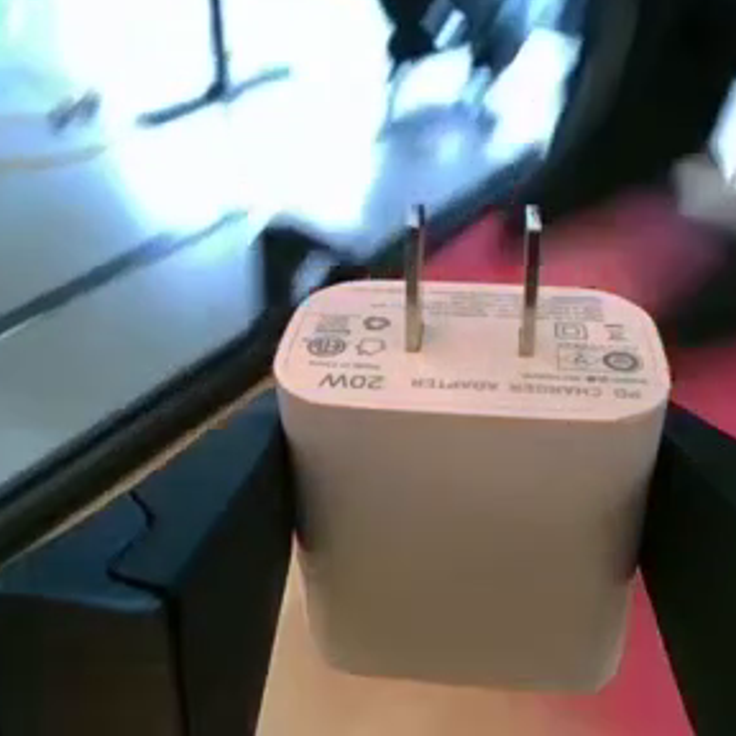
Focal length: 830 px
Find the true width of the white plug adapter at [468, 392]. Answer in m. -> 0.038 m.
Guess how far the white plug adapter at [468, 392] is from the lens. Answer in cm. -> 8.5 cm.
